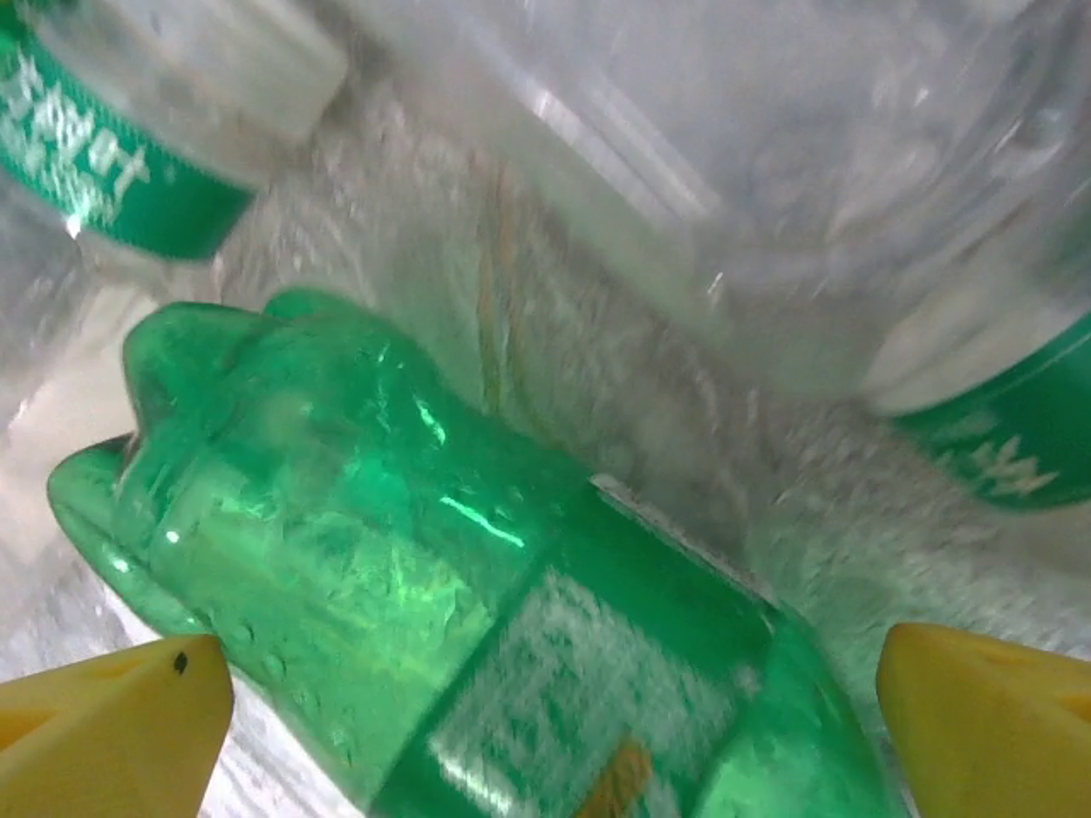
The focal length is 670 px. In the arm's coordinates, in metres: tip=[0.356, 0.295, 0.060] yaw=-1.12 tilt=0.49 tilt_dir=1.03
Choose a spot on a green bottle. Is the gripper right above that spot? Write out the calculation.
Green bottle: at (479, 634)
Going straight down, the gripper lands at: (555, 661)
Gap right in the picture ≈ -0.005 m
Gap up in the picture ≈ 0.009 m
Picture right, in the arm's axes = (cos(yaw), sin(yaw)) = (cos(-1.12), sin(-1.12)) = (0.436, -0.900)
Picture up, in the arm's axes = (-sin(yaw), cos(yaw)) = (0.900, 0.436)
Move = gap right · picture right + gap up · picture up = -0.005 · (0.436, -0.900) + 0.009 · (0.900, 0.436) = (0.006, 0.008) m
Goal = tip + move = (0.356, 0.295) + (0.006, 0.008) = (0.362, 0.303) m
Distance to move = √(0.006² + 0.008²) = 0.010 m
Lined up (within 0.02 m)? 0.010 < 0.02, so yes
